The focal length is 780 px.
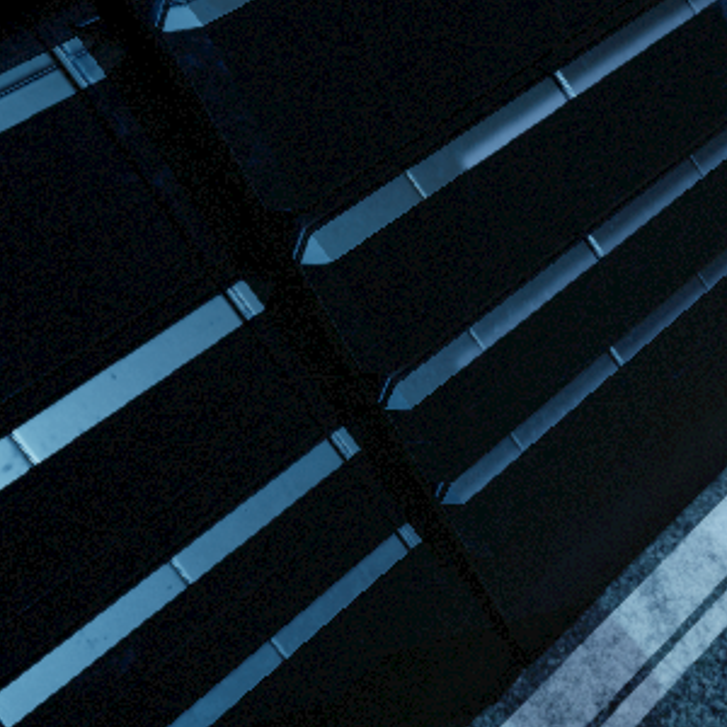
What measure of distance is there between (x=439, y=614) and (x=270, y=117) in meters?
3.73

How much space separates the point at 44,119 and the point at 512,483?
10.1ft

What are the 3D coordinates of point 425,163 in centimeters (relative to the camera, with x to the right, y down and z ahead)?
(24, -75, 284)

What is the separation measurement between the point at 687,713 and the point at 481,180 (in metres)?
4.89

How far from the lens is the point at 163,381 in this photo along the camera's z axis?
275 centimetres

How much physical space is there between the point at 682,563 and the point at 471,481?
333cm

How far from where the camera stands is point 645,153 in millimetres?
3341

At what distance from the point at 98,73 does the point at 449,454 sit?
241 cm

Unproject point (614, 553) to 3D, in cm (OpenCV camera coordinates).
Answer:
(206, 153, 630)

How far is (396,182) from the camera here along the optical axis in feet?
9.29

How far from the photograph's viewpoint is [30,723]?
11.1ft

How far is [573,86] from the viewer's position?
291 cm

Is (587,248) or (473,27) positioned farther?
(587,248)

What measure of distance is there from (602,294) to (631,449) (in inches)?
80.3

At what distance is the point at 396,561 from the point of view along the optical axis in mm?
4145

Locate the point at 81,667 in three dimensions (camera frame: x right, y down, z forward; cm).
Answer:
(-99, 109, 336)

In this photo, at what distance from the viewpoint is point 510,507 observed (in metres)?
4.48

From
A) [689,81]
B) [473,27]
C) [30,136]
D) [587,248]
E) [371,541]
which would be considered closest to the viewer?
[30,136]

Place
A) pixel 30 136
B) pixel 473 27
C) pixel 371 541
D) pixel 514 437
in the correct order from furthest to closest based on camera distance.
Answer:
pixel 514 437 > pixel 371 541 > pixel 473 27 > pixel 30 136

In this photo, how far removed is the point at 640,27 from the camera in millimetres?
2950

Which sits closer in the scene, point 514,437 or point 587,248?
point 587,248

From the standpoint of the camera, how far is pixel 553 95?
2.90m

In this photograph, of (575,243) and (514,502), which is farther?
(514,502)
